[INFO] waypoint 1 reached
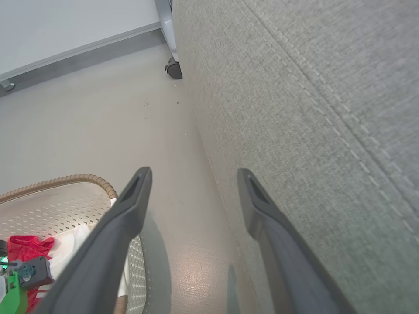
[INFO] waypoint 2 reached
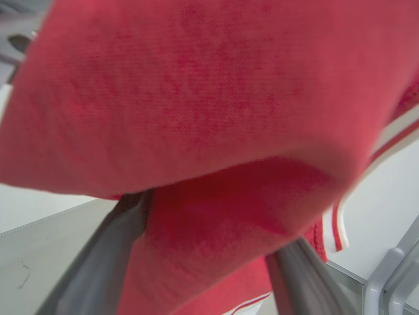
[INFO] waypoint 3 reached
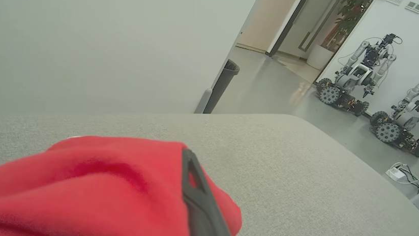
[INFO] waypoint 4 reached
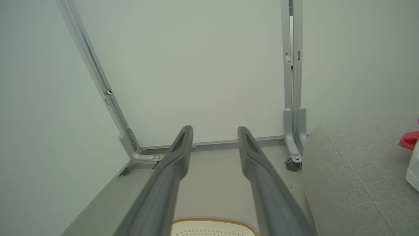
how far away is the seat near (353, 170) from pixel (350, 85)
585 mm
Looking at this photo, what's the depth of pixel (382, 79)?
649 mm
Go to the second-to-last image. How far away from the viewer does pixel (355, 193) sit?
593 mm
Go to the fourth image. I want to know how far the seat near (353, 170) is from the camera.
291 mm
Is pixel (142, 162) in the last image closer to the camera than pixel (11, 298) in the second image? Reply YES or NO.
NO
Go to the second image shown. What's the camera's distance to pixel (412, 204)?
631 mm
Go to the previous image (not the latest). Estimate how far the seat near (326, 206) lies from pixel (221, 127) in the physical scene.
250 mm
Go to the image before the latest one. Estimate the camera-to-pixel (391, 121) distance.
2883 mm
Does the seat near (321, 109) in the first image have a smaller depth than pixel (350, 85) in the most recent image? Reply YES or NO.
YES
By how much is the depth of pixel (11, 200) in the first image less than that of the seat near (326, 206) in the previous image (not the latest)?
193 mm
